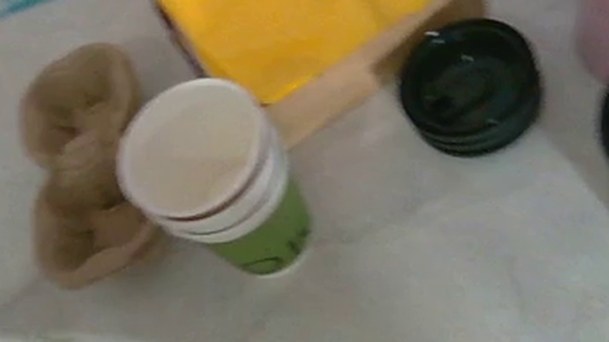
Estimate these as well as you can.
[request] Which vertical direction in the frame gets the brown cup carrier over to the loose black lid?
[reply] up
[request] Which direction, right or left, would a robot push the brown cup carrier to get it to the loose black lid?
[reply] right
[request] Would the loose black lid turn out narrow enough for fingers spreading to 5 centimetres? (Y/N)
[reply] N
